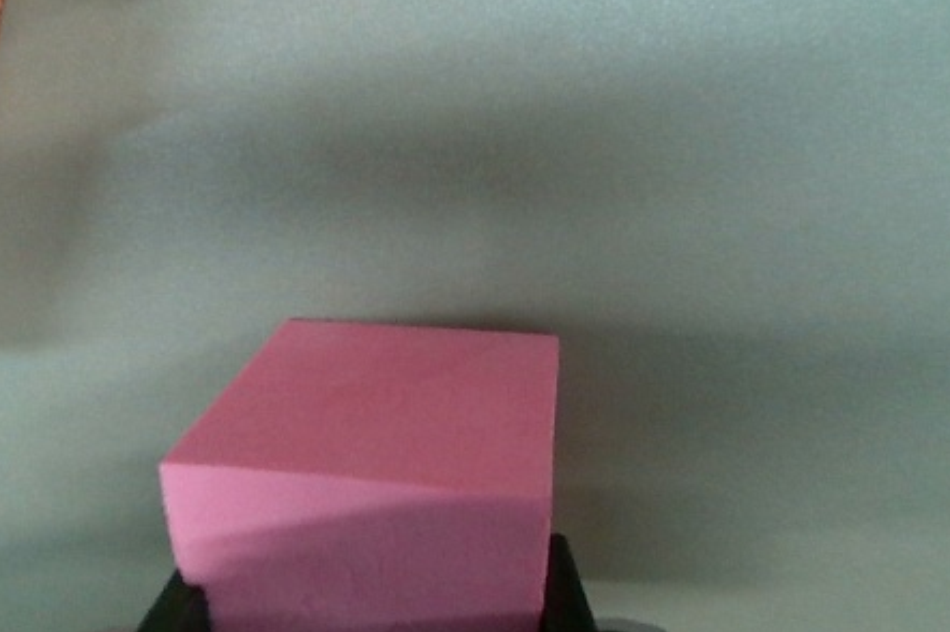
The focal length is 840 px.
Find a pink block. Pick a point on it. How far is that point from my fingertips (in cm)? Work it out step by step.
Where the fingertips would meet: pixel (380, 572), depth ≈ 16.4 cm
Pink block: pixel (355, 497), depth ≈ 12.2 cm
Forward = object depth − fingertip depth = 12.2 − 16.4 = -4.2 cm
Right of the fingertips ≈ -0.1 cm
Down from the fingertips ≈ -2.6 cm
Straight-line distance = √(forward² + right² + down²) = √((-4.2)² + (-0.1)² + (-2.6)²) = 4.9 cm
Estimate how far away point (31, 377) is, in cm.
19.6
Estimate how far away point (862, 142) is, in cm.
14.9
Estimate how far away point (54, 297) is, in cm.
18.9
